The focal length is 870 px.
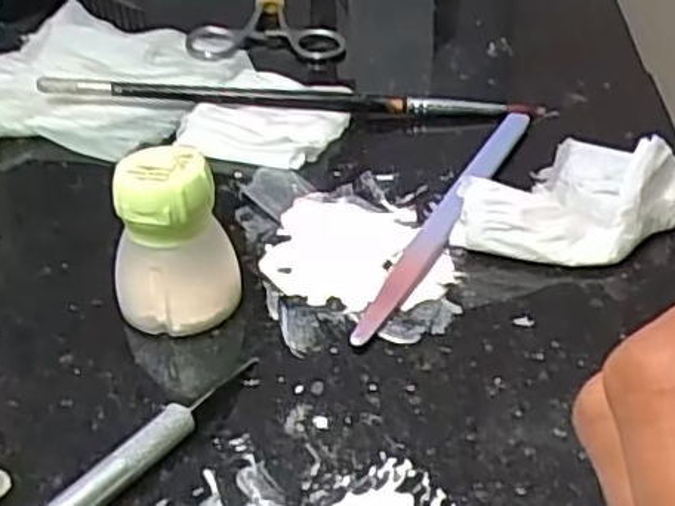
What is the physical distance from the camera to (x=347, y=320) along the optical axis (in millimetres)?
238

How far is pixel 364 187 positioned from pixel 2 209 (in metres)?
0.12

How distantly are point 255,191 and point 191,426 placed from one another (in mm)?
110

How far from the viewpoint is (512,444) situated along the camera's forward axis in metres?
0.20

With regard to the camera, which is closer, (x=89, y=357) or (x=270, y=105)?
(x=89, y=357)

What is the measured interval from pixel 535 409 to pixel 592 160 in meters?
0.12

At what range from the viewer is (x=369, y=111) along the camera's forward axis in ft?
1.10

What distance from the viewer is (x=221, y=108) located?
13.13 inches

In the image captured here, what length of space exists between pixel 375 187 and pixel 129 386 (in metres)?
0.11

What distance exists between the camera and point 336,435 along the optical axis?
0.670 ft

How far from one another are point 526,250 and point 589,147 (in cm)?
6.1

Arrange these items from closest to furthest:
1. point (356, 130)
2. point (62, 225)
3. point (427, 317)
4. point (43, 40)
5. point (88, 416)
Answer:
point (88, 416) → point (427, 317) → point (62, 225) → point (356, 130) → point (43, 40)

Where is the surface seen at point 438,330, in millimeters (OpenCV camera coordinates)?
(27, 21, 235)

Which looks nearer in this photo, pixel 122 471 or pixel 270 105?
pixel 122 471

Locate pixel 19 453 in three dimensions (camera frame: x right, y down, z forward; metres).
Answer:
(-0.073, 0.046, 0.203)

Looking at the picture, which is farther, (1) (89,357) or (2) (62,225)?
(2) (62,225)

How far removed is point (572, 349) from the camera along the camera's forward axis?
22.6 cm

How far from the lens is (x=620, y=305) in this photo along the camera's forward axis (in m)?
0.24

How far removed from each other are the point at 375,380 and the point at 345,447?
23mm

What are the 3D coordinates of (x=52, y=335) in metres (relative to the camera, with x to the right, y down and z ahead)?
(-0.076, 0.022, 0.237)

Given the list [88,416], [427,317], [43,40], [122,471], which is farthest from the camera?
[43,40]

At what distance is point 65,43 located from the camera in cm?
37.1

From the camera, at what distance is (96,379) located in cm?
22.2
